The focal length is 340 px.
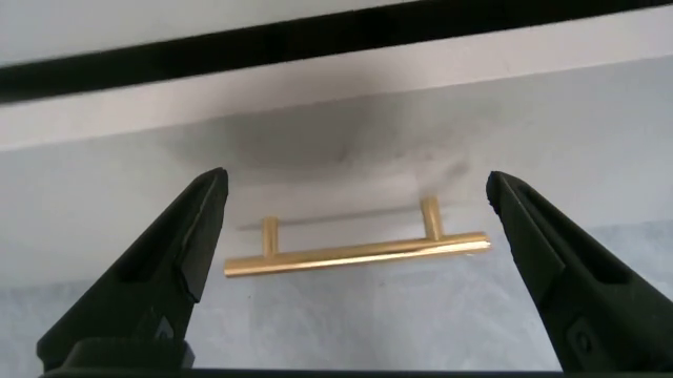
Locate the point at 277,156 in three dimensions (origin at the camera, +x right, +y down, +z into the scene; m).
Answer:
(-0.027, -0.015, 0.164)

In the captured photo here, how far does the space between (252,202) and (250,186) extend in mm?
20

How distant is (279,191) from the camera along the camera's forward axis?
195 mm

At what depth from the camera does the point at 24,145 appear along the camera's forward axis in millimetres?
146

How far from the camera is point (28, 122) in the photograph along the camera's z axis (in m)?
0.141

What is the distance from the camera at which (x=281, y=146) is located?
0.158 meters

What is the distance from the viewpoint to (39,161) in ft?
0.500

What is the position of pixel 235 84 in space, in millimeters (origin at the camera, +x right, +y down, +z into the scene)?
(-40, -42, 136)

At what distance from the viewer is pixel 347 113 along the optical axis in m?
0.148

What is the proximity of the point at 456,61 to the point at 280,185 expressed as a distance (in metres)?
0.107

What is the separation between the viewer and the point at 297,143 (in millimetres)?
157

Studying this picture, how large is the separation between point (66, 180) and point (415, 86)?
0.555 ft

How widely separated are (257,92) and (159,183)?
0.255 ft

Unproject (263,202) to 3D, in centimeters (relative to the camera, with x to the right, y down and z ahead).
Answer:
(-4.3, 0.8, 20.6)

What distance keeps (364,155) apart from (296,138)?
40 mm

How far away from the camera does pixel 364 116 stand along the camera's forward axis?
15.1 cm

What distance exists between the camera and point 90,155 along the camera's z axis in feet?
0.489

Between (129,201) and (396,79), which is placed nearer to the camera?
(396,79)

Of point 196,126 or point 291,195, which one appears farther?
point 291,195

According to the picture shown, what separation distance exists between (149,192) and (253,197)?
0.179ft
